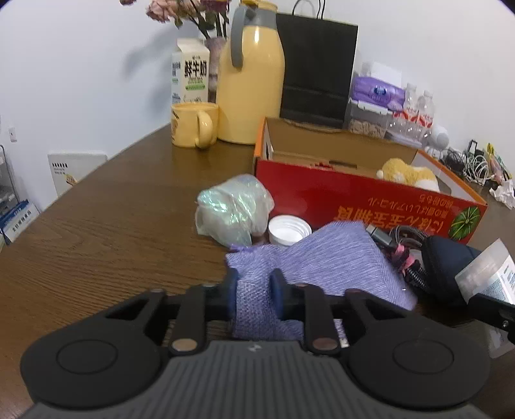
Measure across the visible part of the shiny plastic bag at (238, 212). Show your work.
Actual span ≈ 7.1 cm
Edges: (197, 230), (272, 198)
Apparent span = sqrt((272 - 197)^2 + (230 - 198)^2) = 82 px
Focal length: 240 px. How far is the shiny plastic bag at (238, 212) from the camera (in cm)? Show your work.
Distance = focal length * actual span / apparent span = 240 * 7.1 / 82 = 20.8 cm
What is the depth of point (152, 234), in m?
0.225
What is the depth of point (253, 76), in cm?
40.2
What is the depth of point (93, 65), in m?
0.605
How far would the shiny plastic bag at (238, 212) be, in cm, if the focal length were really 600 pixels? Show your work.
Distance = focal length * actual span / apparent span = 600 * 7.1 / 82 = 52.0 cm
